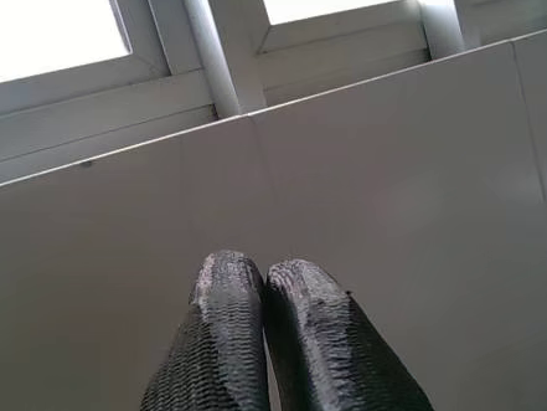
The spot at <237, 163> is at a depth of 23.4 centimeters.
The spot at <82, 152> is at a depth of 28.2 centimeters.
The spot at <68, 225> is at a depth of 19.5 centimeters.
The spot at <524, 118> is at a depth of 33.9 centimeters.
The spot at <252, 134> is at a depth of 23.8 centimeters.
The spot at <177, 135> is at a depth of 21.9 centimeters.
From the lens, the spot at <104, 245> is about 20.2 centimeters away.
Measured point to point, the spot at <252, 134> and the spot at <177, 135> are 3.7 centimeters apart.
